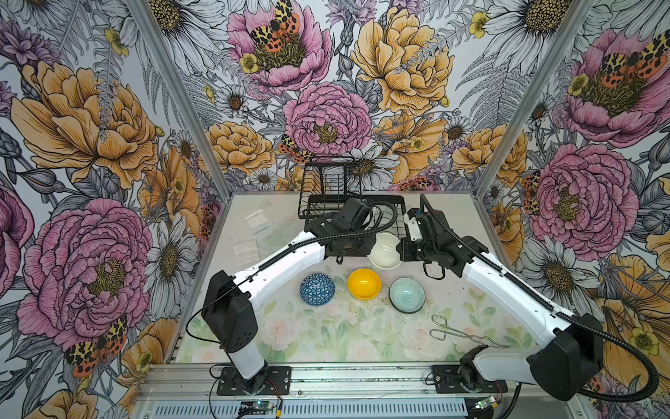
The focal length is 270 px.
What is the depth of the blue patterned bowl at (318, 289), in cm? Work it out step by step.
Actual span ≈ 11.8 cm
Edges: (302, 281), (333, 297)
Apparent span = sqrt((333 - 302)^2 + (297 - 281)^2) = 35 px
Depth = focal length * actual span / apparent span = 270 * 11.8 / 35 = 91.0 cm
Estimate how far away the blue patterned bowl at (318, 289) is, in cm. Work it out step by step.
Actual span ≈ 11.2 cm
Edges: (310, 304), (325, 274)
Apparent span = sqrt((325 - 310)^2 + (304 - 274)^2) = 34 px
Depth = focal length * actual span / apparent span = 270 * 11.2 / 34 = 88.9 cm
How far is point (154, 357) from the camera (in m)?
0.802
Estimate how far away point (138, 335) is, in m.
0.731
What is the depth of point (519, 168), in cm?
100.8
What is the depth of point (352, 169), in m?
1.178
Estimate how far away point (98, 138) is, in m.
0.615
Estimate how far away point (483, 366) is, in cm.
62.5
